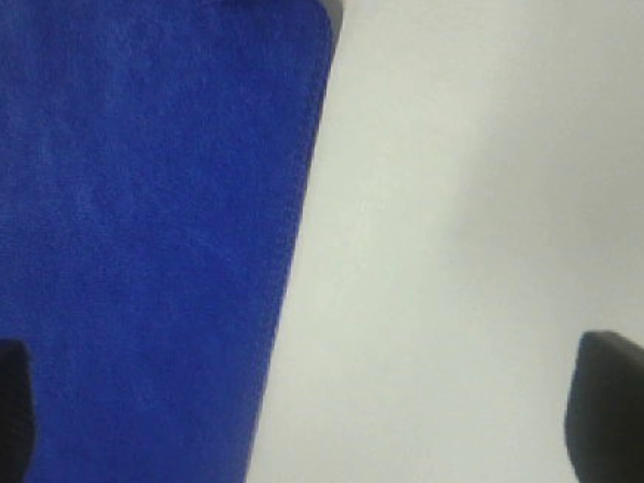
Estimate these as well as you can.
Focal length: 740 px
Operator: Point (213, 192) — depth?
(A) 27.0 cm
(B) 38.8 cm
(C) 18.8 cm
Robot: (A) 27.0 cm
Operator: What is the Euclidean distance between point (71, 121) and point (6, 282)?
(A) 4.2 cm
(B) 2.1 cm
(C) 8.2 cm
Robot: (C) 8.2 cm
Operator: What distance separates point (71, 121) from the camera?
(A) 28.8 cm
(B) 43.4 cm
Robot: (A) 28.8 cm
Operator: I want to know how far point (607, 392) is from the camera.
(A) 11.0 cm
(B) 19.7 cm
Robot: (A) 11.0 cm
